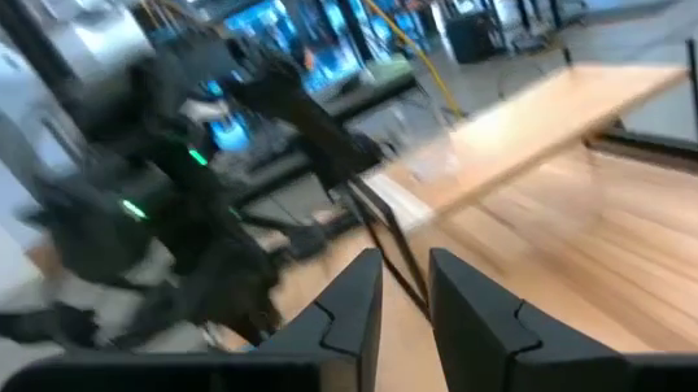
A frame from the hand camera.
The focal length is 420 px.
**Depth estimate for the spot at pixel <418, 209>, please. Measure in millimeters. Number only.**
467

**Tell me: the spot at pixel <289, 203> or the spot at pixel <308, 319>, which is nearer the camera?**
spot at pixel <308, 319>

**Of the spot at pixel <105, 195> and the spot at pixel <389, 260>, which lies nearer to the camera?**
spot at pixel <105, 195>

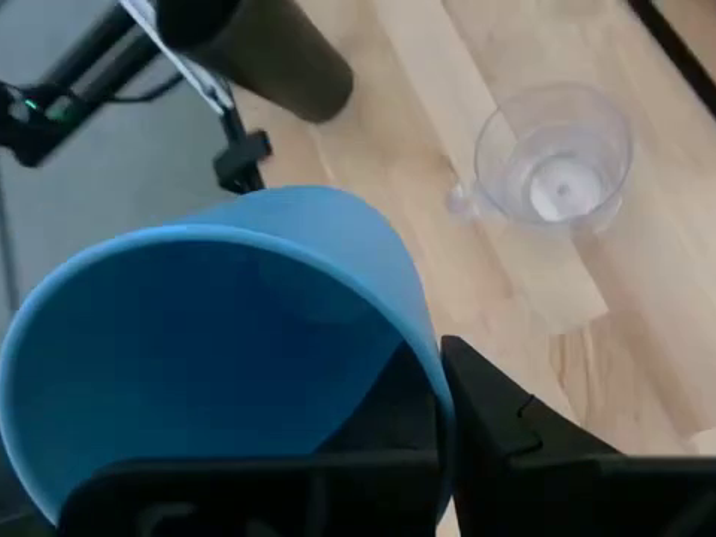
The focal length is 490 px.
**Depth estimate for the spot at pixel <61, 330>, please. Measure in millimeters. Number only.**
95

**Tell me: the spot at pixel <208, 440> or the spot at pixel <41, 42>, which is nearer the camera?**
spot at pixel <208, 440>

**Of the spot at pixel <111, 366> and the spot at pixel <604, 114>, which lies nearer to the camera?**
spot at pixel <111, 366>

